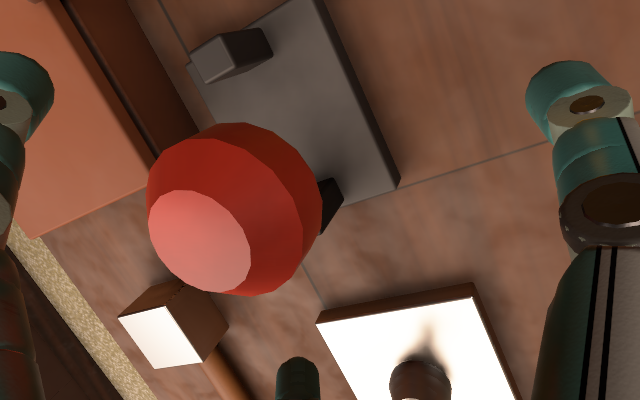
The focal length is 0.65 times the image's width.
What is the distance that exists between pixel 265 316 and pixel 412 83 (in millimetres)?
206

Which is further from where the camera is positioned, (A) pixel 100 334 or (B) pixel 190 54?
(A) pixel 100 334

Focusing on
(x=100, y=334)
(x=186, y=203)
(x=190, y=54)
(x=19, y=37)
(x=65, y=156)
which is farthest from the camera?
(x=100, y=334)

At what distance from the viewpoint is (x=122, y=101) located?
0.229 metres

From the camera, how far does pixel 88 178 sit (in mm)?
237

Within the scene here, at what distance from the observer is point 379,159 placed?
22.1 cm

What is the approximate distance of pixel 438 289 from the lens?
259 millimetres

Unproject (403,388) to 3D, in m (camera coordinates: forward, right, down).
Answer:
(0.261, 0.052, 0.118)

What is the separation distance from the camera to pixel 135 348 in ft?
1.320

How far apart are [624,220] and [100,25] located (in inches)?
9.87

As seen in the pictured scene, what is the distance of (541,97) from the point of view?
0.349 feet

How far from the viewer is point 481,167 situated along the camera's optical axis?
0.222 metres

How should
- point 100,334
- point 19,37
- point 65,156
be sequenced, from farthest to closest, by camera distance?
point 100,334 → point 65,156 → point 19,37

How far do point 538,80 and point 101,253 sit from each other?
1.169 feet

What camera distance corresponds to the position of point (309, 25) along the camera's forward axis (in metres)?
0.203

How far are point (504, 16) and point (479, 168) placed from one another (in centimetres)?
7.4

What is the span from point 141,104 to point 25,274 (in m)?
2.009

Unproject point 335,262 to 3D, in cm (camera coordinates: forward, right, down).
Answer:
(28.0, 1.0, 4.2)

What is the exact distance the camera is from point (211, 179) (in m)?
0.073

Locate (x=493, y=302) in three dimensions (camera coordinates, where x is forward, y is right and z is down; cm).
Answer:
(25.4, 10.5, 6.2)

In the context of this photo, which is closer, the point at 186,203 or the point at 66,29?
the point at 186,203

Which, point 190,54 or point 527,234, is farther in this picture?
point 527,234

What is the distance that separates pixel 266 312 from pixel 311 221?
0.840ft
